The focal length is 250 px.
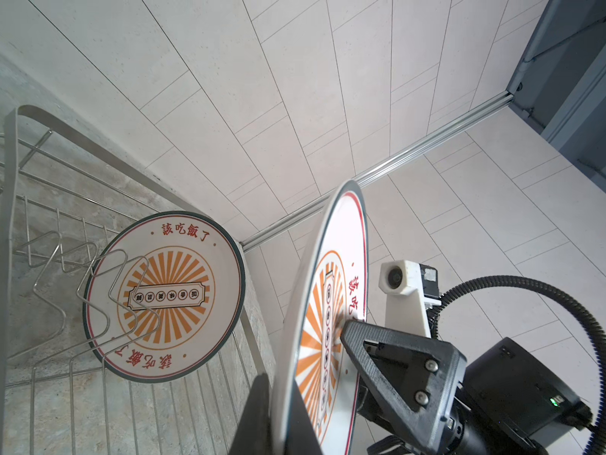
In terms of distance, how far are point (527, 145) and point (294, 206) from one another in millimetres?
689

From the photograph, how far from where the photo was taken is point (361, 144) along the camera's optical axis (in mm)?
779

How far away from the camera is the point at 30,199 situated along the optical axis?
0.243 metres

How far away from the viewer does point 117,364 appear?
0.725 ft

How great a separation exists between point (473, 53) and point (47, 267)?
0.920 m

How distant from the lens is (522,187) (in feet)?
2.616

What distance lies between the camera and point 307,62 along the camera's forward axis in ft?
1.737

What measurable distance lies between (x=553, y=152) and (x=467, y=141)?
0.653ft

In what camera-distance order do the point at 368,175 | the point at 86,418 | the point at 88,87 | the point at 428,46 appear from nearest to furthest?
1. the point at 86,418
2. the point at 88,87
3. the point at 428,46
4. the point at 368,175

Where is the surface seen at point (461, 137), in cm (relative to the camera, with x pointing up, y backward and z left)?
(26.2, -88.5, -49.0)

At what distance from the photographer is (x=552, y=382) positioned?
0.214m

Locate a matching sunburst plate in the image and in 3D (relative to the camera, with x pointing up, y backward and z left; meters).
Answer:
[165,295], at (-0.070, -0.260, 0.153)

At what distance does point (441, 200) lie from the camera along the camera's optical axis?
835mm

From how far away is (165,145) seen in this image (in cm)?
53.0

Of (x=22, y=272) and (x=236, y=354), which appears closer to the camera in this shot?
(x=22, y=272)

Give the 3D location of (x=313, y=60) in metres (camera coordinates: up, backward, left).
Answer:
(0.313, -0.533, -0.015)

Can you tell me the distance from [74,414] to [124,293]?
0.106m

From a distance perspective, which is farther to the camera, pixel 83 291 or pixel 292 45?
pixel 292 45
